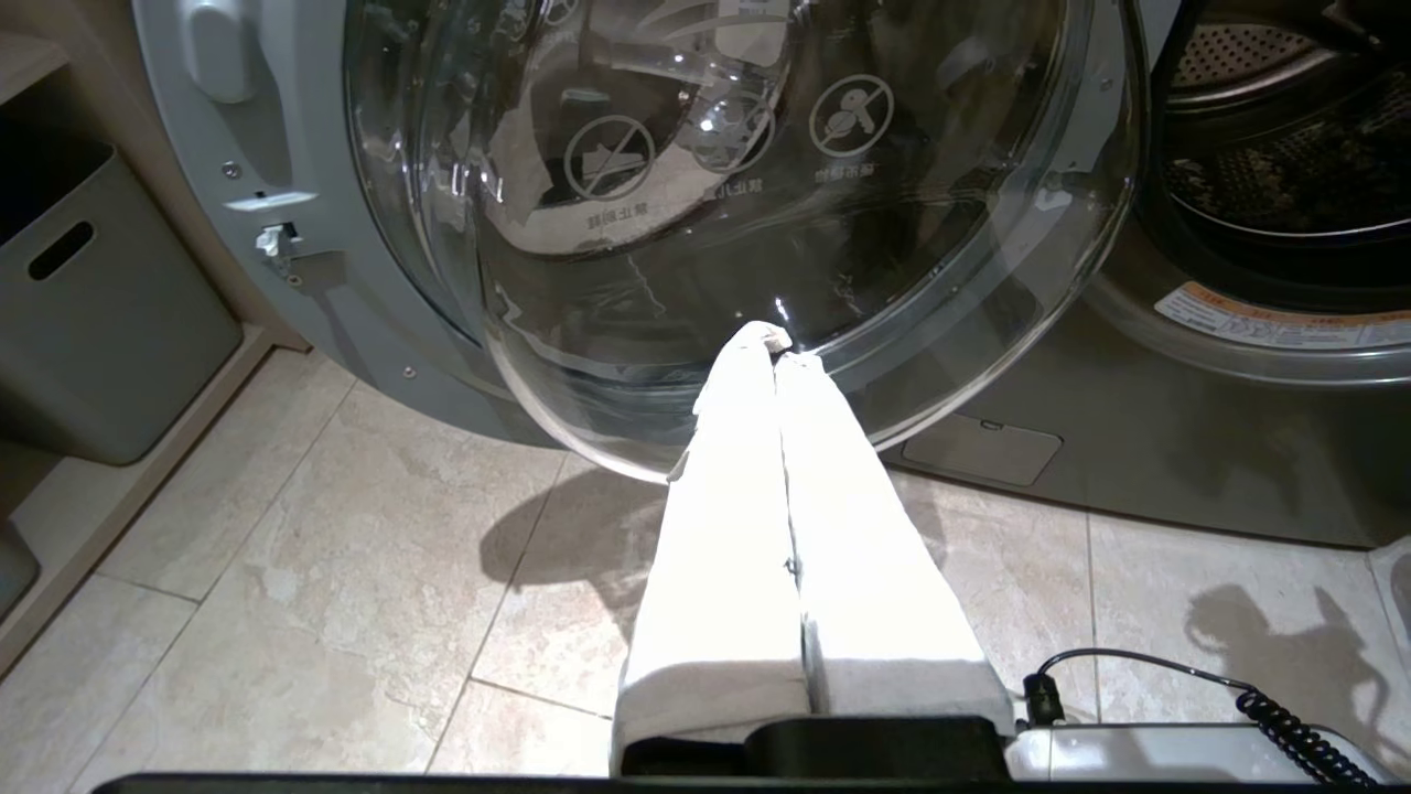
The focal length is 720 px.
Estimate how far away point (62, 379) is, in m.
0.783
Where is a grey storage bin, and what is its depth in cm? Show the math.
Location: (119, 332)
Opposite edges: (120, 160), (120, 463)
Apparent span = 463 - 160 = 303 px
Real span ~ 36.9 cm
Distance = focal length * real span / apparent span = 720 * 36.9 / 303 = 87.7 cm
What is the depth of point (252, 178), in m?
0.324
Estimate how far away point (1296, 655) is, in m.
0.824
